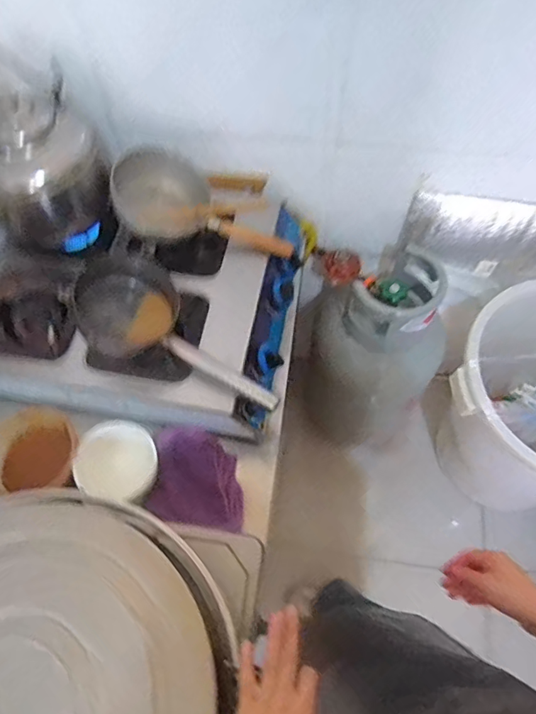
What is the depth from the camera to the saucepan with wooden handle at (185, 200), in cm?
91.1
